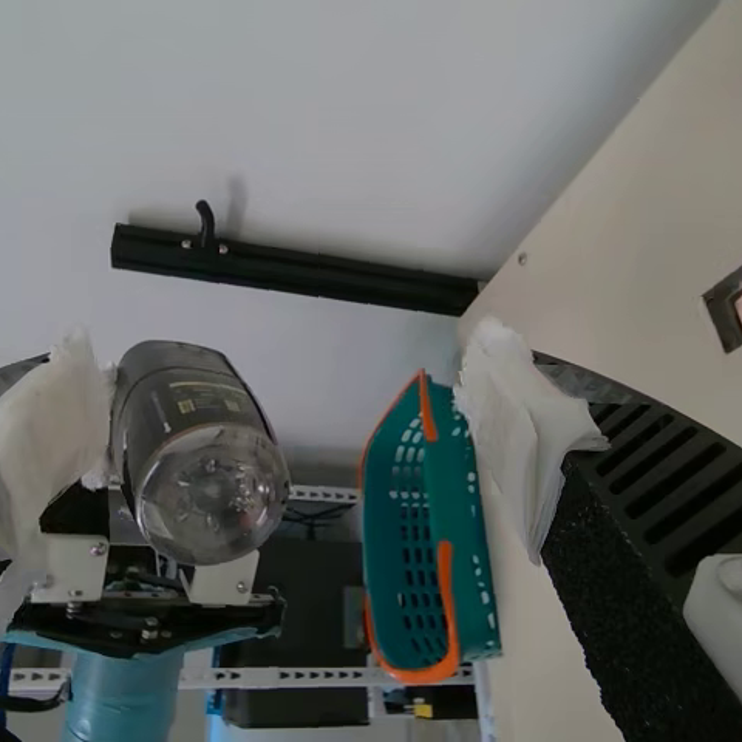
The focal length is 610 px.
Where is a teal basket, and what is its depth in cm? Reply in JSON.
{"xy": [430, 498], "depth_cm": 71.8}
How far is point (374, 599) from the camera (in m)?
0.89
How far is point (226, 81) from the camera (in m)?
0.56
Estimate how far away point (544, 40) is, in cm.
51.9
